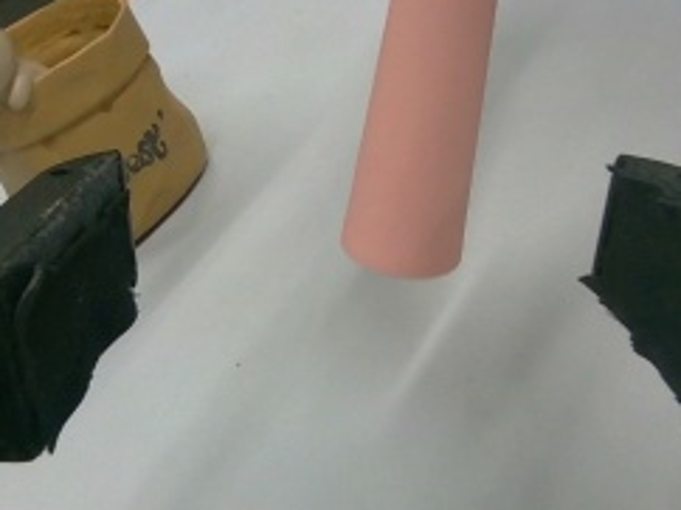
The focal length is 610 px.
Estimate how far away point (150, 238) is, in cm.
25.0
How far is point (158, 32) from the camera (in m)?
0.389
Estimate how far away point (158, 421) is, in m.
0.187
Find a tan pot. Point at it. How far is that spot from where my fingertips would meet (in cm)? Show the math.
Where the fingertips would meet: at (378, 249), depth ≈ 11.2 cm
Tan pot: at (102, 108), depth ≈ 21.6 cm
Ahead = object depth - fingertip depth = 21.6 - 11.2 = 10.4 cm
Right of the fingertips ≈ -8.8 cm
Down from the fingertips ≈ -4.4 cm
Straight-line distance = sqrt(ahead^2 + right^2 + down^2) = sqrt(10.4^2 + (-8.8)^2 + (-4.4)^2) = 14.3 cm
